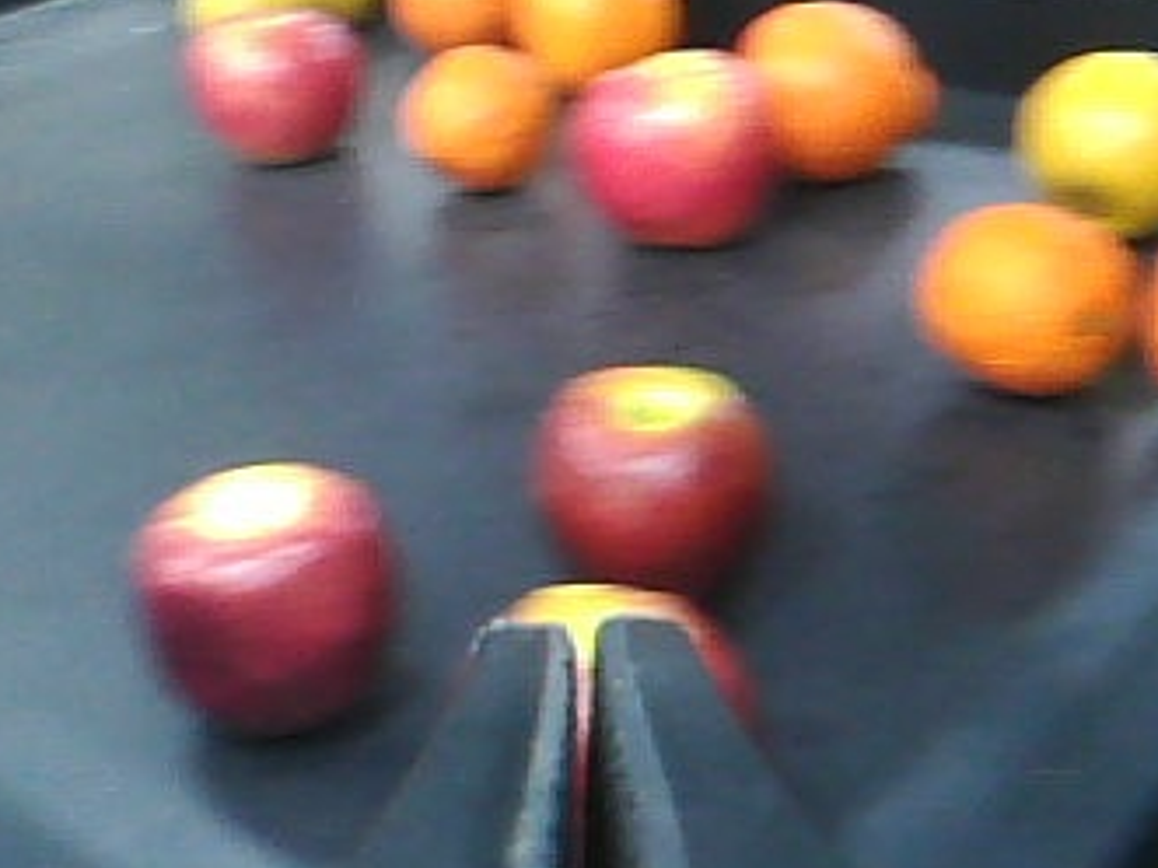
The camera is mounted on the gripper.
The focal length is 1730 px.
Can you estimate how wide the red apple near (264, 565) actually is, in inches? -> Approximately 2.9 in
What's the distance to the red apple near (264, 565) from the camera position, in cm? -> Approximately 50.4 cm
